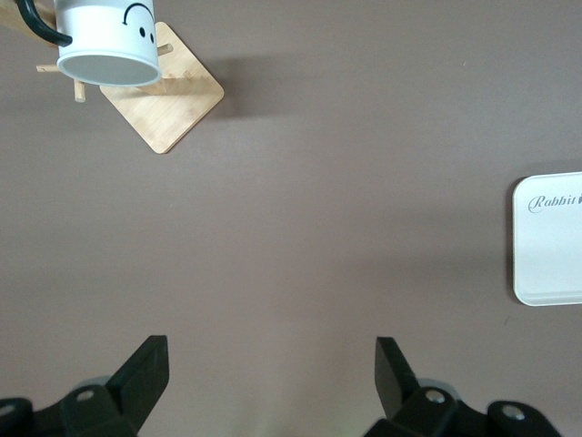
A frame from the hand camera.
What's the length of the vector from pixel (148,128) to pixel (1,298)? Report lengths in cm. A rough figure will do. It's about 45 centimeters.
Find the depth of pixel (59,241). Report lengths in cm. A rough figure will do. That's 65 centimeters.
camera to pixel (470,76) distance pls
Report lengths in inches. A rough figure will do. Estimated at 22 inches.
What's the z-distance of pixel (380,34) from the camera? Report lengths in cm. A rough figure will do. Maybe 56 centimeters.
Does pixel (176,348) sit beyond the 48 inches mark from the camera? No
